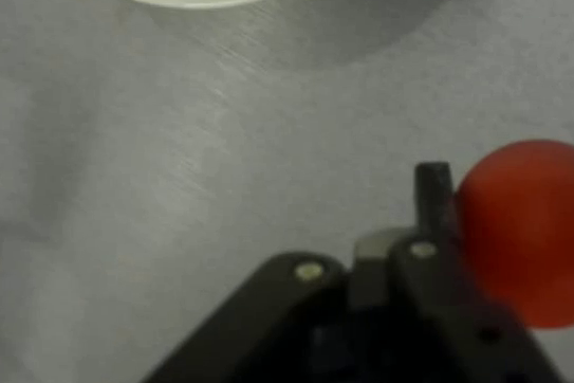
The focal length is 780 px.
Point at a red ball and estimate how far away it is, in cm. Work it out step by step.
Position in the image: (541, 199)
Opposite edges: (534, 140), (562, 326)
Size in pixels = sqrt((562 - 534)^2 + (326 - 140)^2) = 188 px
Physical size ≈ 3.9 cm
Depth = focal length * physical size / size in pixels = 780 * 3.9 / 188 = 16.2 cm
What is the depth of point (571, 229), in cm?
15.3
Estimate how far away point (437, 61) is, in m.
0.298
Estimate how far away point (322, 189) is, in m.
0.327
